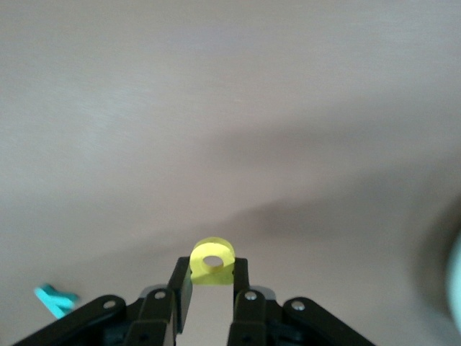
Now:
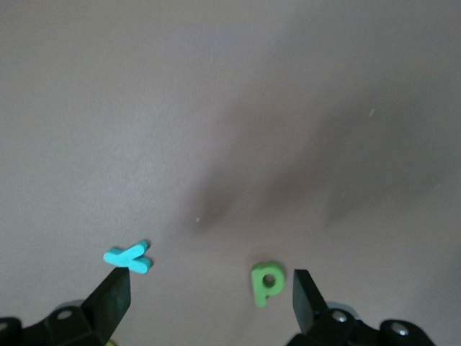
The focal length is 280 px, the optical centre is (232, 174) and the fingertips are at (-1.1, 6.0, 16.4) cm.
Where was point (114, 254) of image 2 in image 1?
[46, 294]
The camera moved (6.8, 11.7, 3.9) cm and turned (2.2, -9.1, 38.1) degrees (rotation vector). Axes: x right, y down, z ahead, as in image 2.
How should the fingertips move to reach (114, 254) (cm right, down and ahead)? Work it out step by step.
In image 1: (46, 294)
Lens distortion: small
With the camera's turn undone = (46, 294) rotated by (-2.2, 9.1, -38.1) degrees = (207, 371)
Shift in y = 371 - 254 = 117 px
Pixels from centre = 371 - 174 = 197 px
Depth = (focal length * move down - pixels from centre * move ahead) / shift = (280 * 11.7 - 197 * 3.9) / 117 = (3276 - 768.3) / 117 = 2507.7 / 117 = 21.4 cm
Right of the camera ≈ -9.1 cm
Down from the camera ≈ 6.3 cm
Offset = (right, down, depth) - fingertips = (-9.1, 6.3, 21.4) - (-1.1, 6.0, 16.4) = (-8.0, 0.3, 5.0) cm
Between the fingers? no
